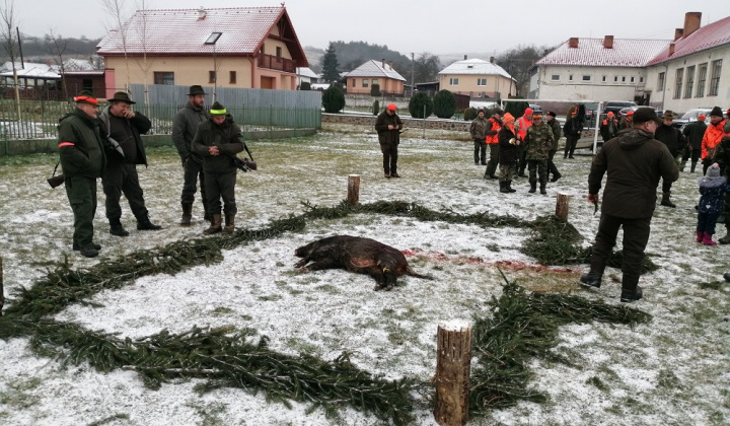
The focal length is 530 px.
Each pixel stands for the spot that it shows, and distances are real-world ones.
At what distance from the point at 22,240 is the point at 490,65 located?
242 feet

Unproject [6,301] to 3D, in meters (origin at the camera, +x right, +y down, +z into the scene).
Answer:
(-3.12, 0.77, 4.62)

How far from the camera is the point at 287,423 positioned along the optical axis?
314cm

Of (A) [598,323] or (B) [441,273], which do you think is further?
(B) [441,273]

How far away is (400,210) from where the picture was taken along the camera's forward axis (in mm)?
8711

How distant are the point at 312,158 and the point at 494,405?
13.2 meters

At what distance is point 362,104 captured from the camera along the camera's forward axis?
168ft

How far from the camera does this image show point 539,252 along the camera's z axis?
6.57 metres

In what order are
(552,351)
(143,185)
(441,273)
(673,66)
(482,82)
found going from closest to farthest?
1. (552,351)
2. (441,273)
3. (143,185)
4. (673,66)
5. (482,82)

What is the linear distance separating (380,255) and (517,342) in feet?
6.01

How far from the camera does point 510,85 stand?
70.5 metres

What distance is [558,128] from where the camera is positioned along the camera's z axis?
12617mm

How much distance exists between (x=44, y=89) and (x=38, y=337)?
24522 mm

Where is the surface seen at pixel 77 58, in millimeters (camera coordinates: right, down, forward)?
(-35782, -19248, 66062)

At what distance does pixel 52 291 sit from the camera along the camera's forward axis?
15.2 feet

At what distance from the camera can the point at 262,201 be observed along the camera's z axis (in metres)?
9.50

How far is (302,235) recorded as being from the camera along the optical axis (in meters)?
7.20

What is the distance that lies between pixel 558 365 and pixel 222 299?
2932mm

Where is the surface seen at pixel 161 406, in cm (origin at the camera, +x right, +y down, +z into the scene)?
(-124, 118, 324)

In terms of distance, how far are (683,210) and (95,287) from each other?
949cm

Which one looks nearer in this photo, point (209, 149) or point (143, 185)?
point (209, 149)

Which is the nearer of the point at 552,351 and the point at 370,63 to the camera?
the point at 552,351

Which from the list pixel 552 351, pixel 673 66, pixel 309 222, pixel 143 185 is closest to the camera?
pixel 552 351
